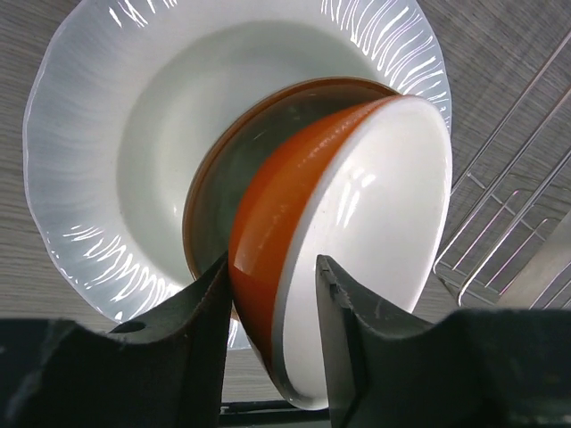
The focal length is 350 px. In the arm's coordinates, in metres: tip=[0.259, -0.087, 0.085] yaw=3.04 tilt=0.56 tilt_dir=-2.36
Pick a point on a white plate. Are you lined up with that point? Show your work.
White plate: pixel (144, 80)
Spot straight below the gripper: (233, 197)
Error right in the picture ≈ -0.041 m
Error up in the picture ≈ 0.069 m
Picture right, in the arm's axes = (cos(yaw), sin(yaw)) = (cos(3.04), sin(3.04)) = (-0.995, 0.101)
Picture up, in the arm's axes = (-sin(yaw), cos(yaw)) = (-0.101, -0.995)
Move = error right × picture right + error up × picture up = -0.041 × (-0.995, 0.101) + 0.069 × (-0.101, -0.995) = (0.034, -0.073) m
Target = tip + move = (0.259, -0.087) + (0.034, -0.073) = (0.293, -0.160) m
Length of the move = √(0.034² + (-0.073)²) = 0.081 m
Lined up (within 0.02 m)? 0.081 ≥ 0.02, so no
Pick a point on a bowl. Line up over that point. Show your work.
Bowl: pixel (353, 191)
Spot straight below the gripper: (233, 197)
Error right in the picture ≈ 0.041 m
Error up in the picture ≈ 0.021 m
Picture right, in the arm's axes = (cos(yaw), sin(yaw)) = (cos(3.04), sin(3.04)) = (-0.995, 0.101)
Picture up, in the arm's axes = (-sin(yaw), cos(yaw)) = (-0.101, -0.995)
Move = error right × picture right + error up × picture up = 0.041 × (-0.995, 0.101) + 0.021 × (-0.101, -0.995) = (-0.043, -0.017) m
Target = tip + move = (0.259, -0.087) + (-0.043, -0.017) = (0.216, -0.104) m
Length of the move = √((-0.043)² + (-0.017)²) = 0.046 m
Lined up to begin with (within 0.02 m)? 0.046 ≥ 0.02, so no
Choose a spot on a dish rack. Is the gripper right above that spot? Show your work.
Dish rack: pixel (508, 205)
Spot straight below the gripper: (233, 197)
Error right in the picture ≈ 0.252 m
Error up in the picture ≈ -0.046 m
Picture right, in the arm's axes = (cos(yaw), sin(yaw)) = (cos(3.04), sin(3.04)) = (-0.995, 0.101)
Picture up, in the arm's axes = (-sin(yaw), cos(yaw)) = (-0.101, -0.995)
Move = error right × picture right + error up × picture up = 0.252 × (-0.995, 0.101) + (-0.046) × (-0.101, -0.995) = (-0.246, 0.071) m
Target = tip + move = (0.259, -0.087) + (-0.246, 0.071) = (0.013, -0.016) m
Length of the move = √((-0.246)² + 0.071²) = 0.256 m
Lined up (within 0.02 m)? 0.256 ≥ 0.02, so no
